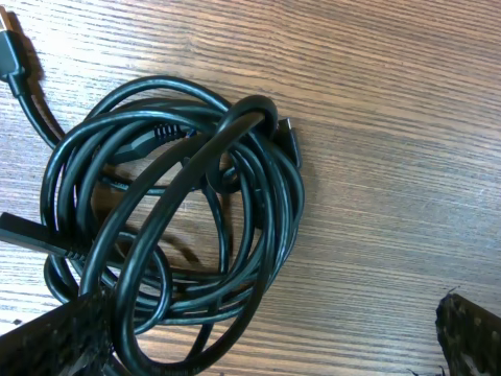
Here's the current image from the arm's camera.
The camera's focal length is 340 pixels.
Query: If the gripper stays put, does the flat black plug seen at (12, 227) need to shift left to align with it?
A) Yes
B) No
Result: B
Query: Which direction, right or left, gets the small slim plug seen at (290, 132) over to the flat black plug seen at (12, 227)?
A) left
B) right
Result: A
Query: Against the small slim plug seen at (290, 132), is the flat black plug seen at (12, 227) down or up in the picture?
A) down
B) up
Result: A
